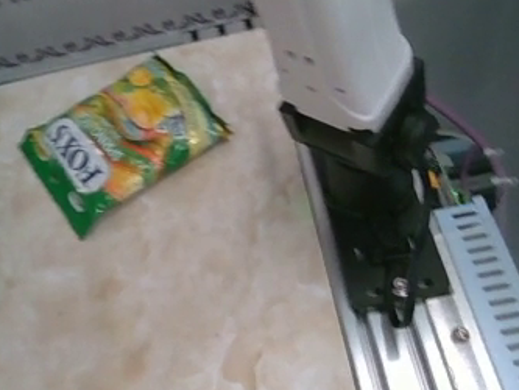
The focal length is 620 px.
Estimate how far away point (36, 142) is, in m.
0.572
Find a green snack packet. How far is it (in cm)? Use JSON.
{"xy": [127, 144], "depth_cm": 53.4}
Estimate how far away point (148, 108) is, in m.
0.550
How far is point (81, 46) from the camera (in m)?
0.724
